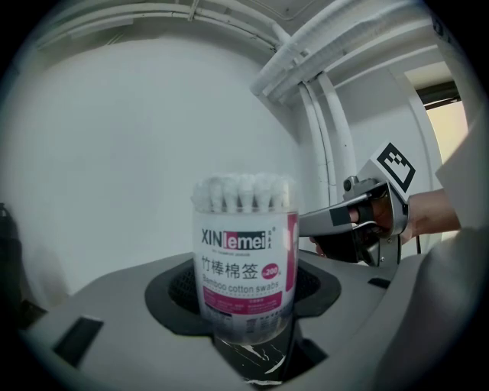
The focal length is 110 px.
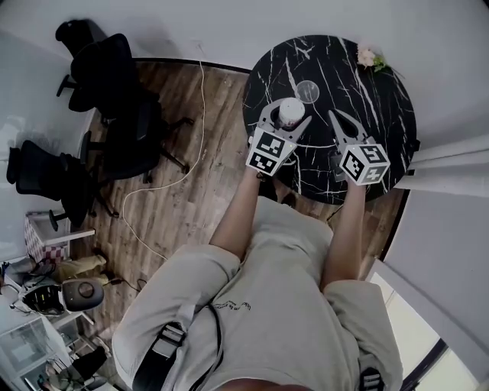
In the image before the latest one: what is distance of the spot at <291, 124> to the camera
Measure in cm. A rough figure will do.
approximately 111 cm

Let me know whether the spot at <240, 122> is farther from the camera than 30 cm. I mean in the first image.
yes

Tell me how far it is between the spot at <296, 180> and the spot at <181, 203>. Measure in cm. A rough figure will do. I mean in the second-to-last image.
approximately 102 cm

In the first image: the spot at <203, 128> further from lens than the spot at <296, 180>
no

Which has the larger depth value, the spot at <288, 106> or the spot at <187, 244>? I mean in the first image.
the spot at <288, 106>

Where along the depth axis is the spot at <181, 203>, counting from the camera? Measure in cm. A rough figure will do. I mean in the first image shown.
approximately 60 cm

